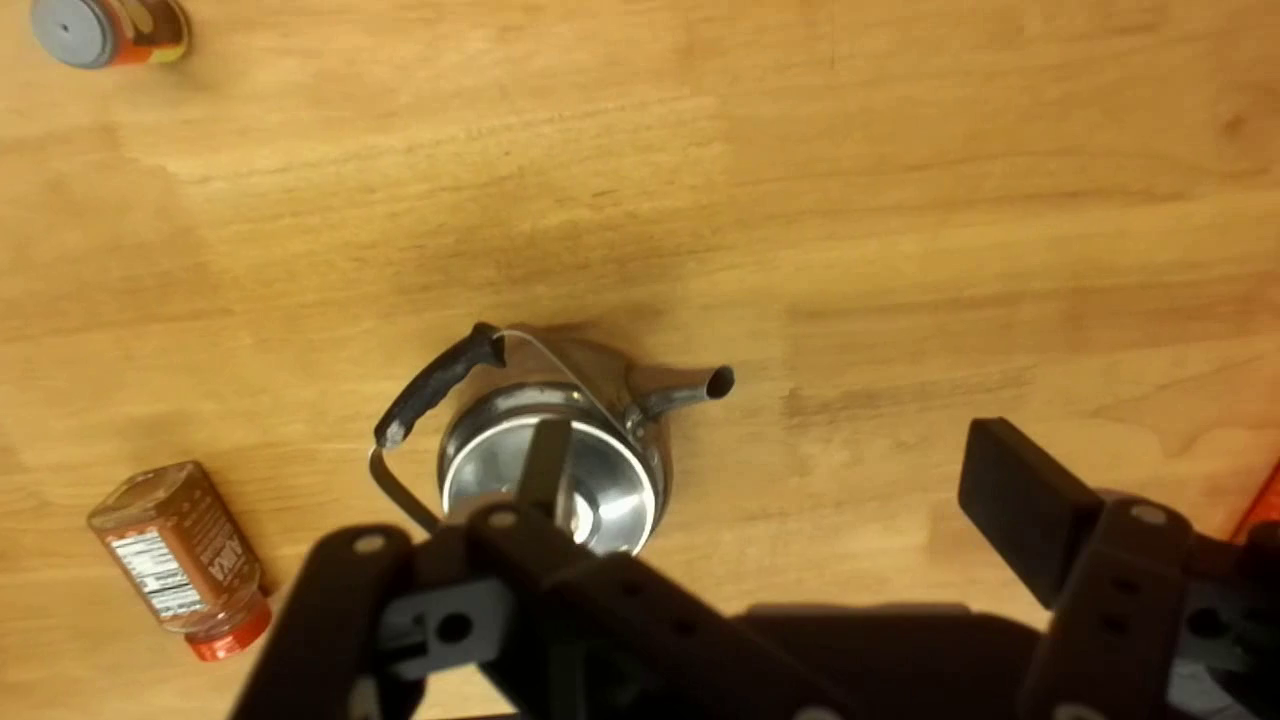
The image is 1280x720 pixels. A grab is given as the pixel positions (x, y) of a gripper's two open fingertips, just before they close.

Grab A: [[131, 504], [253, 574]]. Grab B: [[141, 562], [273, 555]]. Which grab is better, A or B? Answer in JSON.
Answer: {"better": "B", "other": "too_narrow"}

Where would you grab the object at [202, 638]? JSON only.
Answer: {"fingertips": [[104, 484], [251, 534]]}

